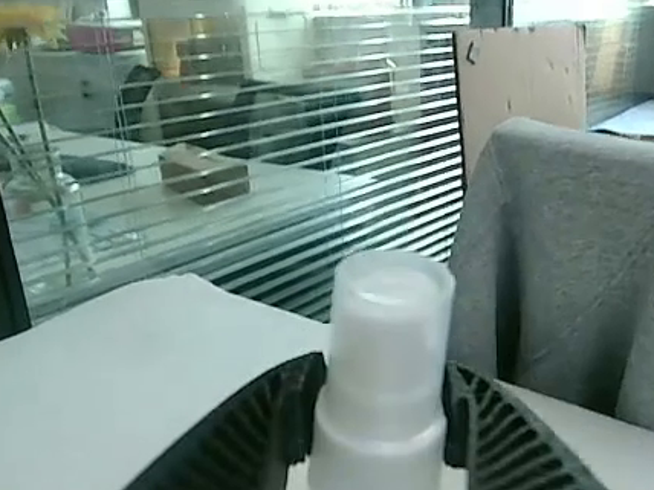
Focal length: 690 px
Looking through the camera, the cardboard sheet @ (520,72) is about 55.9 inches away.
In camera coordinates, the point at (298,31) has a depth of 42.6 inches.
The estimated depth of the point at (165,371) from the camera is 24.5 inches.
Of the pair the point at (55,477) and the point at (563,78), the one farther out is the point at (563,78).
